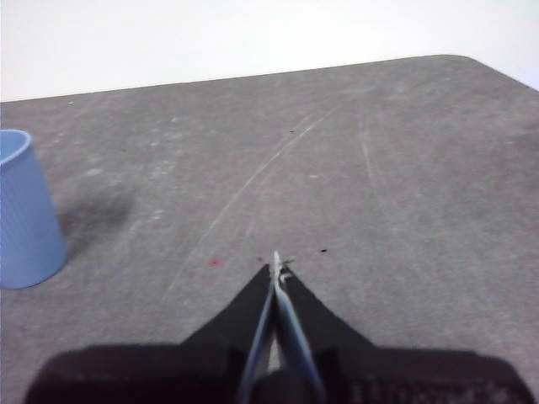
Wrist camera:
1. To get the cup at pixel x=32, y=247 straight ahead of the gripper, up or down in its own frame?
down
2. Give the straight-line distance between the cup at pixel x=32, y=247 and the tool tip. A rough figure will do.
24cm
